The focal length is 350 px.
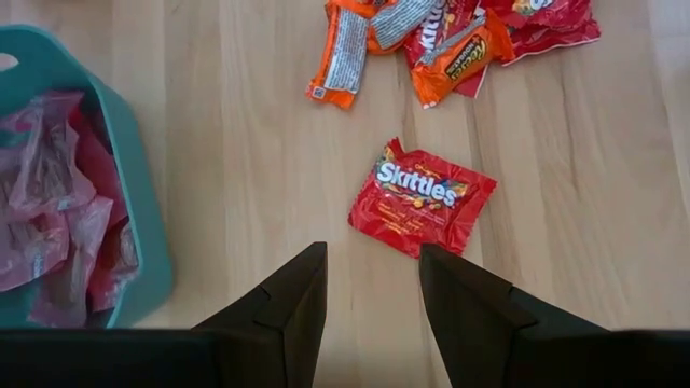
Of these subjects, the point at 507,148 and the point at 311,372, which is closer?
the point at 311,372

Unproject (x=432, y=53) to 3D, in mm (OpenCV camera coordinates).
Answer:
(62, -105, 254)

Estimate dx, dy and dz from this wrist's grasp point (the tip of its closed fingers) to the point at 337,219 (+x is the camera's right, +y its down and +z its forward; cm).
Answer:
(-1.8, -0.3, 15.2)

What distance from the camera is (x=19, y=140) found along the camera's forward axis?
0.870 ft

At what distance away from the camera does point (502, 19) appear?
0.812ft

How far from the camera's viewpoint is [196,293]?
0.265 metres

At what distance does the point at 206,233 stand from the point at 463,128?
0.211 meters

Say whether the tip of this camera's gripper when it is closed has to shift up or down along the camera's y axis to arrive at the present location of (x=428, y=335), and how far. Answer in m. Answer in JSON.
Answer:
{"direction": "down", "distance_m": 0.079}

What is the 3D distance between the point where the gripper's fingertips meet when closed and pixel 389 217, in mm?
143

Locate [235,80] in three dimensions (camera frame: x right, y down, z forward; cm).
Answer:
(-9.1, -9.5, 28.3)

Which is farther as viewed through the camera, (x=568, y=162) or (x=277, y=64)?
(x=277, y=64)

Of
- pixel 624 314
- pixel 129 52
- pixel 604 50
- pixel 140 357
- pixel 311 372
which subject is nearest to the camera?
pixel 140 357

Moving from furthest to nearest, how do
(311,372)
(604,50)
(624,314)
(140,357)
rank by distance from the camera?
1. (604,50)
2. (624,314)
3. (311,372)
4. (140,357)

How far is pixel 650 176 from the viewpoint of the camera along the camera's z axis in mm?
246

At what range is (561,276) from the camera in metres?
0.244

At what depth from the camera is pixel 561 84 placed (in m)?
0.259

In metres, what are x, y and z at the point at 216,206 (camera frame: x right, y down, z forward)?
(-0.103, 0.007, 0.272)

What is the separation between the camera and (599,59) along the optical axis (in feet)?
0.849

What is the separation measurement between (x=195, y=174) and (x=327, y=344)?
0.165 meters

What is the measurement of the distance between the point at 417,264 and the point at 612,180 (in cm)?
15.2

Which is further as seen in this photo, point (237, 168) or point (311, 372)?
point (237, 168)

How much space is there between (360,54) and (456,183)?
12.1cm

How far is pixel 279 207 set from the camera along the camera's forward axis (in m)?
0.267

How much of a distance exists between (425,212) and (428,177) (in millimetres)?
25

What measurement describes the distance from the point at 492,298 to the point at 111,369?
62 mm

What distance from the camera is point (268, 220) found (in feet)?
0.874

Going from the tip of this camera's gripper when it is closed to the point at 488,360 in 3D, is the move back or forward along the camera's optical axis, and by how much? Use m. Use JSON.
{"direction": "back", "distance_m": 0.041}
